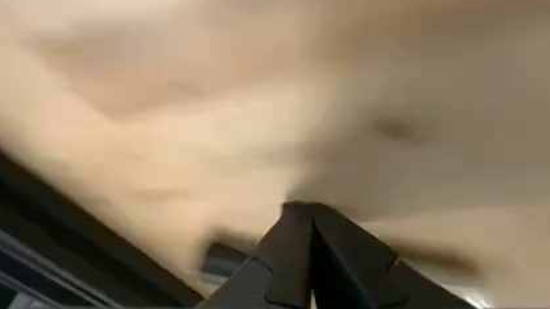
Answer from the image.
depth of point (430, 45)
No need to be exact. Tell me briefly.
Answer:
Point (430, 45) has a depth from the camera of 6 cm.
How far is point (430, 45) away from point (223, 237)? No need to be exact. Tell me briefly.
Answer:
Measured in 3D, the distance from point (430, 45) to point (223, 237) is 10 cm.
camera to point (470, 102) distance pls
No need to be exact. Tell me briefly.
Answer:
In camera coordinates, point (470, 102) has a depth of 7 cm.
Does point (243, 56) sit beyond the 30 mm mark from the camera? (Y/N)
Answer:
Y
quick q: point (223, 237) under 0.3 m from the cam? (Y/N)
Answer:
Y
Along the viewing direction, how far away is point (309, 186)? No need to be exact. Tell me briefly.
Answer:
Point (309, 186) appears at a camera distance of 10 cm.
